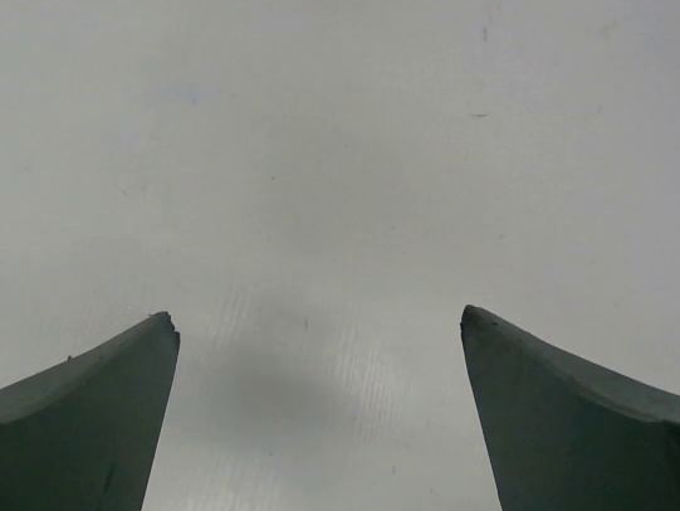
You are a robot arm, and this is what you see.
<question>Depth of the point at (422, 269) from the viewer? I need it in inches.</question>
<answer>13.3 in</answer>
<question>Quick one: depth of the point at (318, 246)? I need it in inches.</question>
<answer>13.1 in</answer>
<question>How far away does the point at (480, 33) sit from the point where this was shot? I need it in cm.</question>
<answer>38.2 cm</answer>
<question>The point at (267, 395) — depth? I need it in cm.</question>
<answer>31.1 cm</answer>
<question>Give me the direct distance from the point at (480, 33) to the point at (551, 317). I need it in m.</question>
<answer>0.221 m</answer>
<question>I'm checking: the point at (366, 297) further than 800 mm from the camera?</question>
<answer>no</answer>
